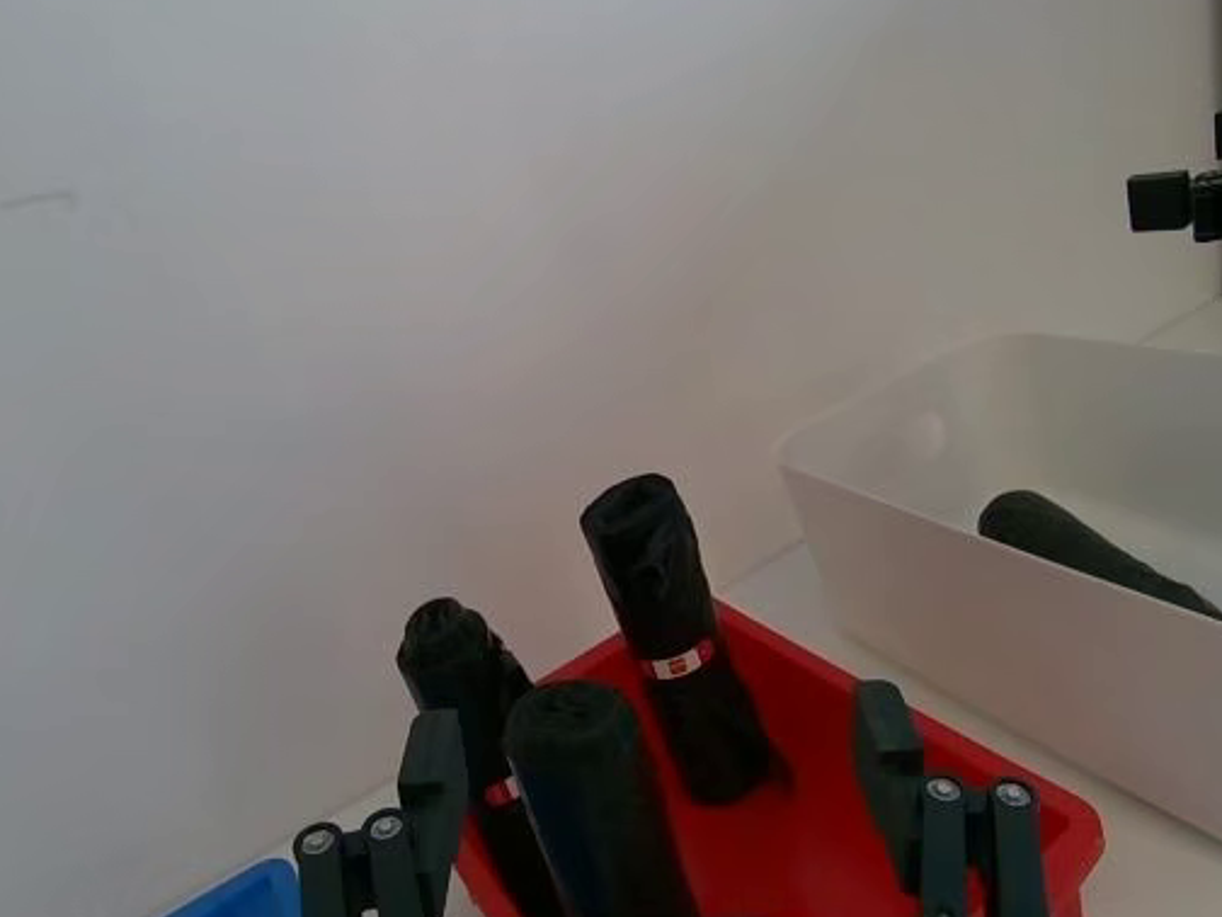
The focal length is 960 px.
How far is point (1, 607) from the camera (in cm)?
41.8
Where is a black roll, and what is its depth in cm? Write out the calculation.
Pixel: (578, 753)
Endpoints: (537, 832), (658, 789)
Span in the image = sqrt((658 - 537)^2 + (832 - 789)^2) = 128 px
Actual span ≈ 3.7 cm
Distance from the camera = focal length * actual span / span in the image = 960 * 3.7 / 128 = 27.8 cm
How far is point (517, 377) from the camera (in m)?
0.531
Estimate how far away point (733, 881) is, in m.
0.401
